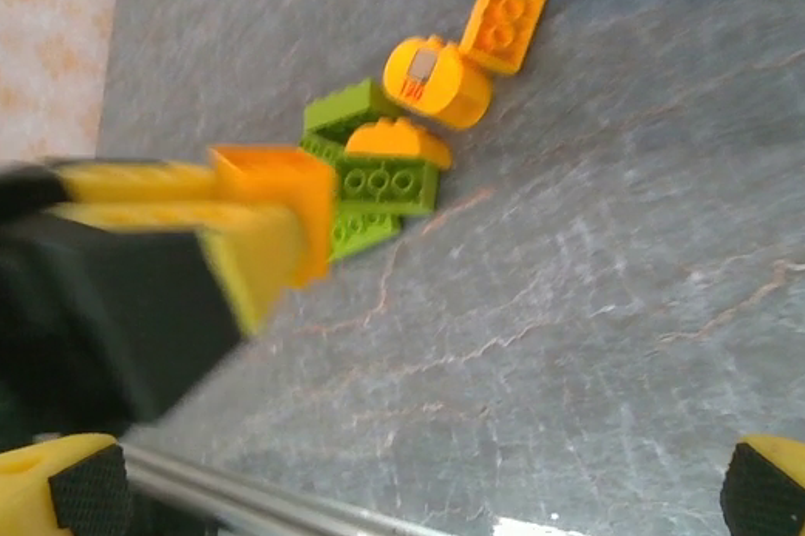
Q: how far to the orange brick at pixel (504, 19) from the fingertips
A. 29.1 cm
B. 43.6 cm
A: A
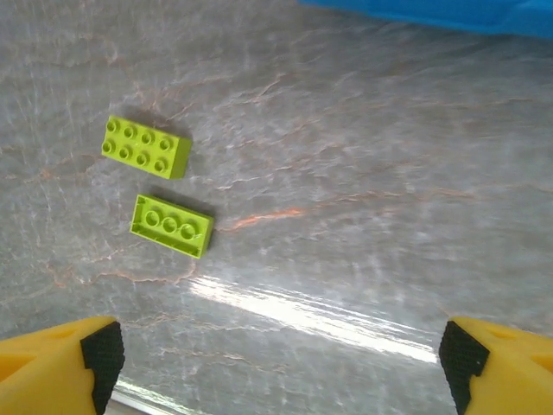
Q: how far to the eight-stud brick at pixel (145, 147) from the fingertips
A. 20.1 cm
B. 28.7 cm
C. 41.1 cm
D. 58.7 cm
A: A
